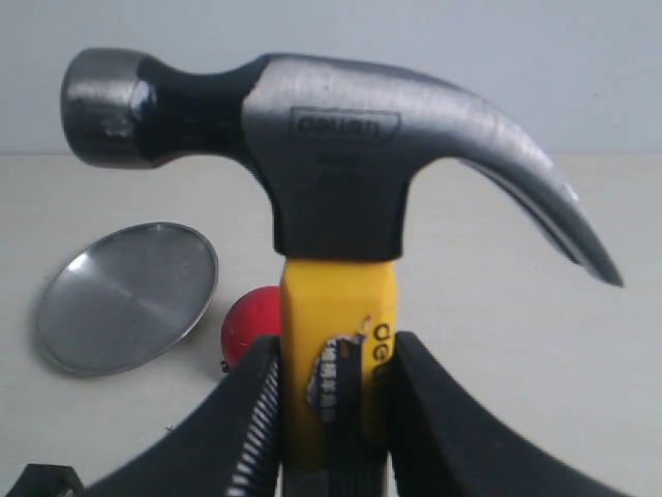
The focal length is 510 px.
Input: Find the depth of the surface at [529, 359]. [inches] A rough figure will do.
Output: 18 inches
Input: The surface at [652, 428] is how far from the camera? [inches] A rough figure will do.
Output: 16 inches
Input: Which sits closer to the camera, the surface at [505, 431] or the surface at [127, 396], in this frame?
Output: the surface at [505, 431]
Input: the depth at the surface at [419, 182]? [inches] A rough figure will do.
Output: 26 inches
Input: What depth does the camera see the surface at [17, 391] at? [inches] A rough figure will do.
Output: 21 inches
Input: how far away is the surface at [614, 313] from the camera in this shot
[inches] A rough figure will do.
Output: 19 inches
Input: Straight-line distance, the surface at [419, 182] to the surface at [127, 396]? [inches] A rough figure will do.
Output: 16 inches
